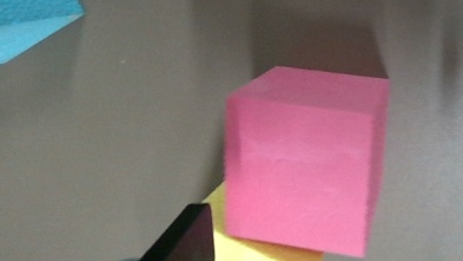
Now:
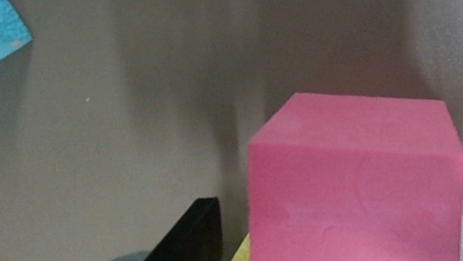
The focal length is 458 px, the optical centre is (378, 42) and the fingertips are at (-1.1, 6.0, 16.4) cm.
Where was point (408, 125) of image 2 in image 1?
[349, 94]
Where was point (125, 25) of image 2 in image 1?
[153, 6]
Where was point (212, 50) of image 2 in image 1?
[217, 29]
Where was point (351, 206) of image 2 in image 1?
[294, 146]
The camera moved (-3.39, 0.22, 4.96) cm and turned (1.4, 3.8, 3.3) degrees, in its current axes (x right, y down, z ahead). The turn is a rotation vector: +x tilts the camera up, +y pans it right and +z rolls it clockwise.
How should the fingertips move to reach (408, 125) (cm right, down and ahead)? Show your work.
In image 1: (349, 94)
Lens distortion: small
With the camera's turn undone = (349, 94) rotated by (-1.4, -3.8, -3.3) degrees = (322, 108)
Shift in x = 322 − 408 = -86 px
Pixels from centre = 322 − 378 = -56 px
Depth = (focal length × move right − pixels from centre × move ahead) ÷ shift = (458 × (-3.39) − (-56) × 4.96) ÷ (-86) = (-1552.62 − (-277.76)) ÷ (-86) = -1274.86 ÷ (-86) = 14.8 cm
Right of the camera = (x − centre x) × depth ÷ focal length = (408 − 378) × 14.8 ÷ 458 = 1.0 cm
Down from the camera = (y − centre y) × depth ÷ focal length = (125 − 42) × 14.8 ÷ 458 = 2.7 cm
From the fingertips = (right, down, depth) − fingertips = (1.0, 2.7, 14.8) − (-1.1, 6.0, 16.4) = (2.1, -3.3, -1.6) cm
Would closing now pinch that exact spot? no
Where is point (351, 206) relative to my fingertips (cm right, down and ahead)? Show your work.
In image 1: (294, 146)
Lens distortion: small
With the camera's turn undone = (294, 146) rotated by (-1.4, -3.8, -3.3) degrees = (268, 165)
Shift in x = 268 − 351 = -83 px
Pixels from centre = 268 − 378 = -110 px
Depth = (focal length × move right − pixels from centre × move ahead) ÷ shift = (458 × (-3.39) − (-110) × 4.96) ÷ (-83) = (-1552.62 − (-545.6)) ÷ (-83) = -1007.02 ÷ (-83) = 12.1 cm
Right of the camera = (x − centre x) × depth ÷ focal length = (351 − 378) × 12.1 ÷ 458 = -0.7 cm
Down from the camera = (y − centre y) × depth ÷ focal length = (206 − 42) × 12.1 ÷ 458 = 4.3 cm
From the fingertips = (right, down, depth) − fingertips = (-0.7, 4.3, 12.1) − (-1.1, 6.0, 16.4) = (0.4, -1.7, -4.3) cm
Would closing now pinch that exact spot? no
